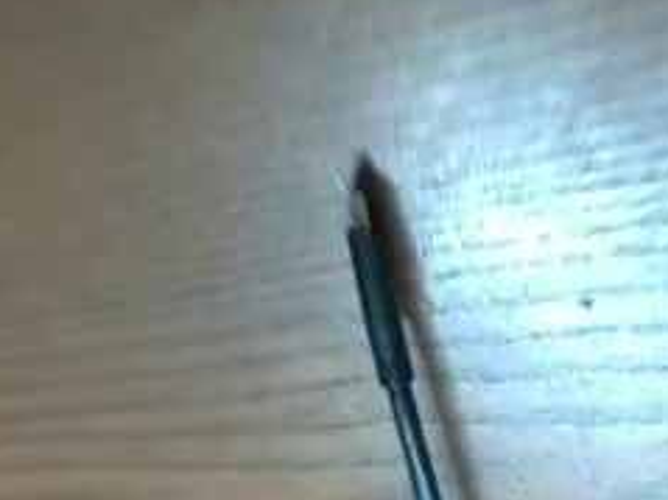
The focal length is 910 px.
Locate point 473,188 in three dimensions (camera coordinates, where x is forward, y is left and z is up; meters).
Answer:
(0.151, -0.023, 0.010)

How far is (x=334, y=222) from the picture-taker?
16.0 centimetres

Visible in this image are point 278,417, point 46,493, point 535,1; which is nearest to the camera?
point 535,1

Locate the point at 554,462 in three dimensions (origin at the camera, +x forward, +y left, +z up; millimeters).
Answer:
(176, -43, -41)

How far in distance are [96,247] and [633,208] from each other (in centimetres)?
9.8

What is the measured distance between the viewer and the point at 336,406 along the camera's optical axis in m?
0.18

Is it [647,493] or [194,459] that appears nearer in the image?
[647,493]

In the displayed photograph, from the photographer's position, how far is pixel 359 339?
0.17 meters

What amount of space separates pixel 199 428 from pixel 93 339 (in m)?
0.03

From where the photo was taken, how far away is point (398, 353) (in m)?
0.17

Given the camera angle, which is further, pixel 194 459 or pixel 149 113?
pixel 194 459

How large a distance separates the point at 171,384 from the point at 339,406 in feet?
0.12

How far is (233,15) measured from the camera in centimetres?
14.5

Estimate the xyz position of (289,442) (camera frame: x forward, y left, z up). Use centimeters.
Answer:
(18.9, 0.9, -4.0)

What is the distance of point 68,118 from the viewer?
162 mm

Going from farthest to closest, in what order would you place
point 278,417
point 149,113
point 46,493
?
1. point 46,493
2. point 278,417
3. point 149,113

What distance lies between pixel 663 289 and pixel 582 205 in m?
0.02

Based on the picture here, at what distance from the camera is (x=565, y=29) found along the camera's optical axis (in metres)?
0.13

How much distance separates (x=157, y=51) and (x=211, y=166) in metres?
0.02

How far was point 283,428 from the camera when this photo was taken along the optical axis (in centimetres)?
18.7

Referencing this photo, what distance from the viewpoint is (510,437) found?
0.17 m

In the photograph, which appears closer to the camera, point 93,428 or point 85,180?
point 85,180

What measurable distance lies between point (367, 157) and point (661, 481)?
84 mm
